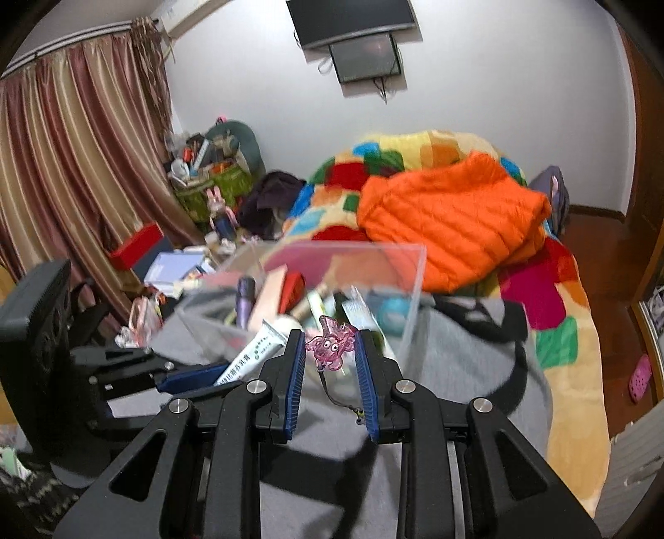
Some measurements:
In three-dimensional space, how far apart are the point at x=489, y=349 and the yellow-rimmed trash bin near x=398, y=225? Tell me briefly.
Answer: I'd need a view that shows the yellow-rimmed trash bin, and this one doesn't.
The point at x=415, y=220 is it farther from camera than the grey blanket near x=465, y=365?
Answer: yes
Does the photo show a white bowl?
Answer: no
